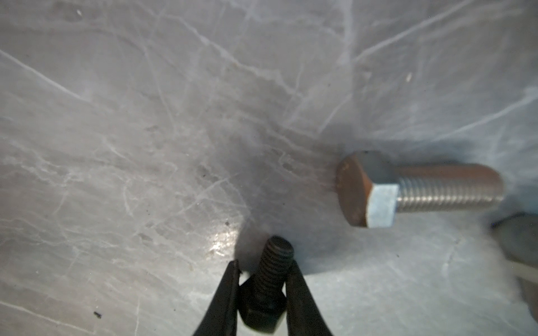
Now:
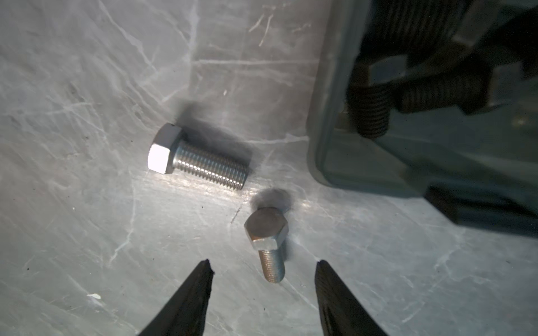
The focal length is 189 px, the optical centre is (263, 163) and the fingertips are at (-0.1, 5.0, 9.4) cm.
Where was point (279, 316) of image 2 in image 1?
out of view
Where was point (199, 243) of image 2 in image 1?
[400, 310]
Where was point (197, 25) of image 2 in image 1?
[352, 7]
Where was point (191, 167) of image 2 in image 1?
[421, 201]
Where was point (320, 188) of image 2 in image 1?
out of view
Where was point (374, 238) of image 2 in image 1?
out of view
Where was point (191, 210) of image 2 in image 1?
[381, 266]
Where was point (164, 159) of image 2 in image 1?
[390, 203]
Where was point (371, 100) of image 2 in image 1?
out of view
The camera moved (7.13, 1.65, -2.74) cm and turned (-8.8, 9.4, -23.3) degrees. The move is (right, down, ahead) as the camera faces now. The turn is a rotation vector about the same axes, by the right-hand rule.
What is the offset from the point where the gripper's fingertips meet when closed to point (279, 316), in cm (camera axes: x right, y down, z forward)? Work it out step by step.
In image 1: out of view, so can't triangulate
Depth by eye ≈ 16.7 cm
Right of the camera ≈ 1.5 cm
Down from the camera ≈ 12.8 cm
From the fingertips = (right, down, depth) - fingertips = (1.5, 12.8, 16.7) - (-0.1, 5.0, 9.4) = (1.6, 7.8, 7.3) cm
Between the fingers? no
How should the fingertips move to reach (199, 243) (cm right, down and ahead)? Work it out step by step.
In image 1: (400, 310)
Lens distortion: small
Without the rotation = (400, 310) rotated by (8.8, -9.4, 23.3) degrees = (297, 289)
Shift in x = 297 - 199 = 98 px
Pixels from centre = 297 - 263 = 34 px
Depth = (focal length · move right - pixels from centre · move ahead) / shift = (189 · 7.13 - 34 · (-2.74)) / 98 = (1347.57 - (-93.16)) / 98 = 1440.73 / 98 = 14.7 cm
Right of the camera ≈ -5.0 cm
Down from the camera ≈ 5.9 cm
From the fingertips = (right, down, depth) - fingertips = (-5.0, 5.9, 14.7) - (-0.1, 5.0, 9.4) = (-4.9, 0.9, 5.3) cm
Between the fingers? no
